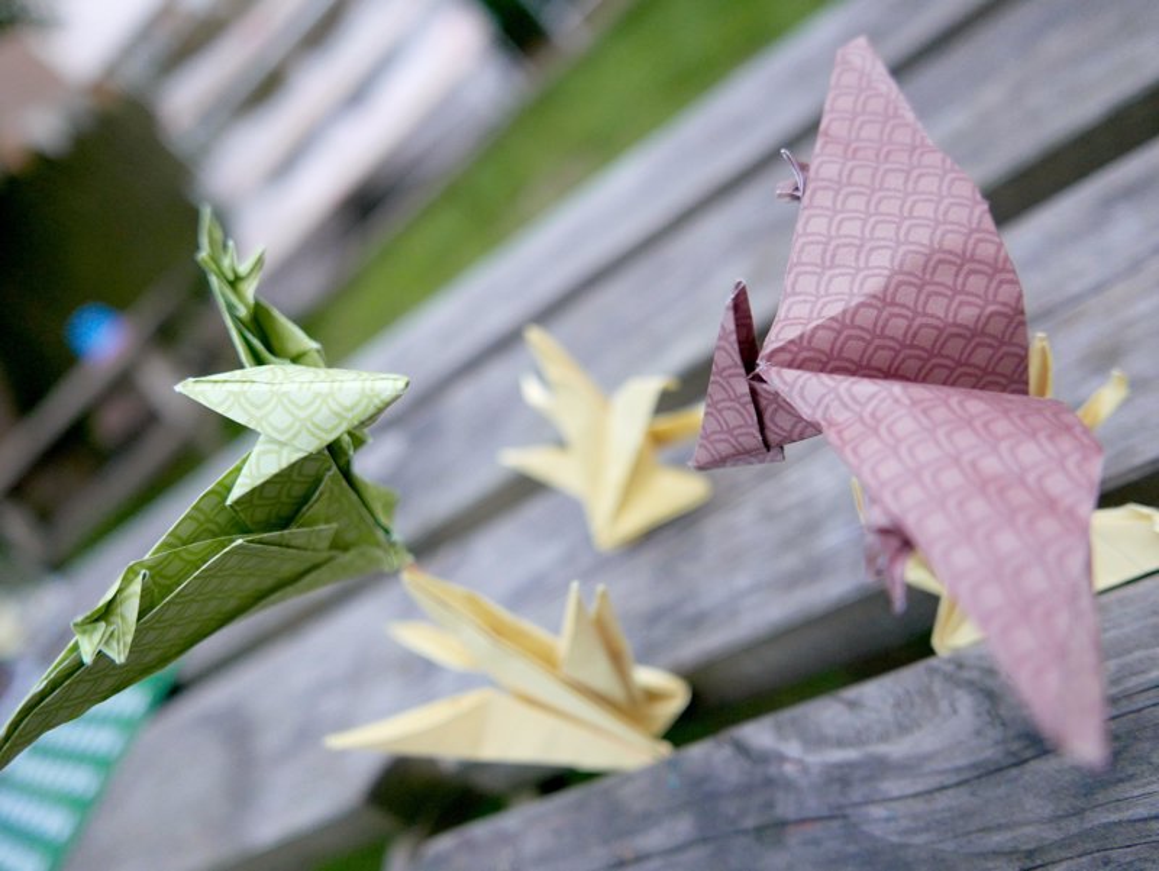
the yellow paper wing near (x=500, y=735) major axis length - 7.7 centimetres
the pink paper wing near (x=988, y=523) len - 5.9 centimetres
the yellow paper wing near (x=500, y=735)/the folded paper near (x=926, y=397) farther from lens - the yellow paper wing
range to the yellow origami bird near (x=532, y=689) - 29.2 centimetres
